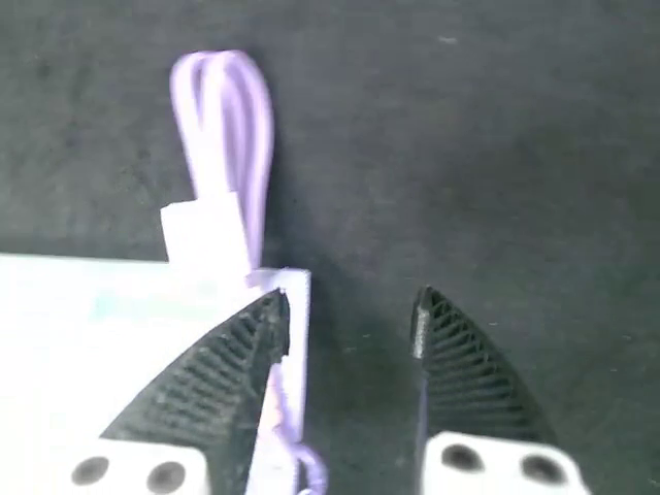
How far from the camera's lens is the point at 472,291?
0.19 meters

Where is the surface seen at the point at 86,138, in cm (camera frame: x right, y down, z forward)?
(-9.1, -3.9, 17.8)

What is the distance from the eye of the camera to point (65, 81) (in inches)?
6.82

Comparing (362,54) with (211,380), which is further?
(362,54)

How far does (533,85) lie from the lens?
0.17 metres

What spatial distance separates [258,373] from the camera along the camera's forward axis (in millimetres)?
107

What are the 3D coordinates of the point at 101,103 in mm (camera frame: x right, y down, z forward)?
(-83, -52, 174)

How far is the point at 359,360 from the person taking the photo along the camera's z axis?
7.93 inches

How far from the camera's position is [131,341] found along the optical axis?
202 millimetres

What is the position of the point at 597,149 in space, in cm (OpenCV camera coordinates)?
(10.1, -3.5, 17.3)

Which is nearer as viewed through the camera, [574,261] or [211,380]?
[211,380]

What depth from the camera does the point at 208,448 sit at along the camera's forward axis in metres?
0.08

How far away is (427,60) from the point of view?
6.54 inches

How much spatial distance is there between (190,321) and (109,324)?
1.43 inches

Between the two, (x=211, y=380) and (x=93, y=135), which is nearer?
(x=211, y=380)

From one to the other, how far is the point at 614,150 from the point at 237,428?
0.16m

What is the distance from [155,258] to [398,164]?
105 mm

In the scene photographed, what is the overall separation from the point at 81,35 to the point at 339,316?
0.14 m

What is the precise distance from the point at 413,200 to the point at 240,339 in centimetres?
9.8

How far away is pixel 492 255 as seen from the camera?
18.7 cm

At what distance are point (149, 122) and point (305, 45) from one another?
2.54 inches
